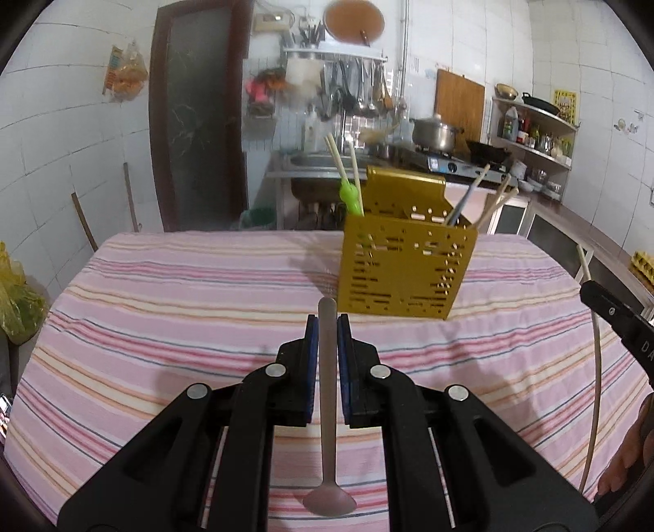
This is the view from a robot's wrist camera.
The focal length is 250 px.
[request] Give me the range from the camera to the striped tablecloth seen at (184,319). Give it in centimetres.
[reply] 27.0 cm.
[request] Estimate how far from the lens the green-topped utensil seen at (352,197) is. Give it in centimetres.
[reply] 23.8 cm.
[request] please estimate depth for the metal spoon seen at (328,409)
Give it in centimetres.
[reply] 10.0 cm.
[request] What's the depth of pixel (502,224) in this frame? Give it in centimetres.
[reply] 125.3 cm.
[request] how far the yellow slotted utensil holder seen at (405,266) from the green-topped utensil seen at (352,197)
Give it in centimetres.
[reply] 10.0 cm.
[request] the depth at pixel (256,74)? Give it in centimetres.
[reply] 112.5 cm.
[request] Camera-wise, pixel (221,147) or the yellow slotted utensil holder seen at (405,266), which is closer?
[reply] The yellow slotted utensil holder seen at (405,266).
